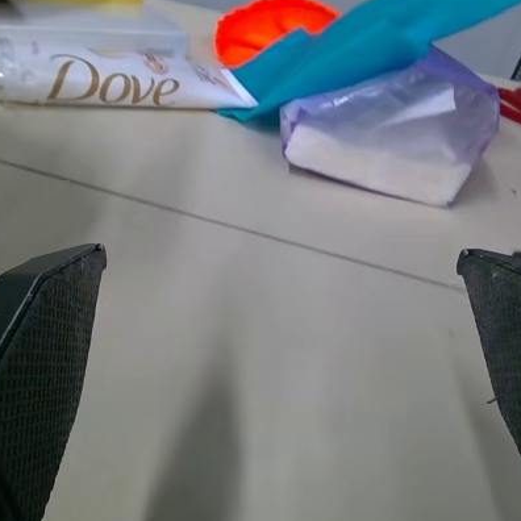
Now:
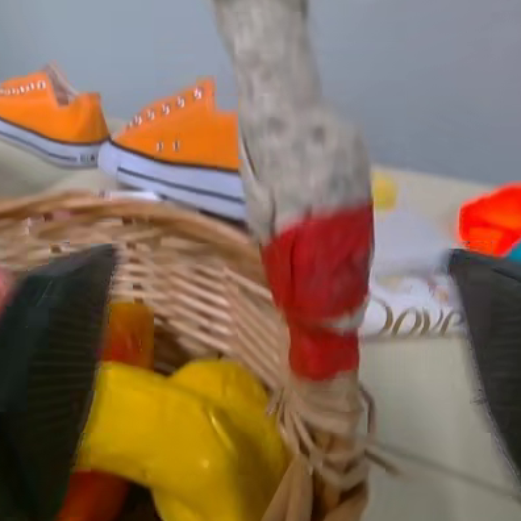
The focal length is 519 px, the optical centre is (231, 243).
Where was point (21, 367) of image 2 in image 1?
on the gripper
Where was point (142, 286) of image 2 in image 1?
out of view
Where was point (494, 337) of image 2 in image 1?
on the gripper
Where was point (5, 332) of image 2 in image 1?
on the gripper
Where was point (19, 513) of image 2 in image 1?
on the gripper
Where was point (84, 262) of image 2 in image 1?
on the gripper
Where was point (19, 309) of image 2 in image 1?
on the gripper
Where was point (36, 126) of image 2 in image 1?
out of view
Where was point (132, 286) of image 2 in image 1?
out of view
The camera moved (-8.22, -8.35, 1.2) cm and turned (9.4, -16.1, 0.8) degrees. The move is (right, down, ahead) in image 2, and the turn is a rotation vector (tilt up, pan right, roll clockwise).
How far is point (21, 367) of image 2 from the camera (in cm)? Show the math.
Match in image 1: it moves with the camera, so can't triangulate
Estimated depth ≈ 6.2 cm
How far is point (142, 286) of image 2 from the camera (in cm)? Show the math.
Match in image 1: out of view, so can't triangulate
Estimated depth ≈ 23.1 cm
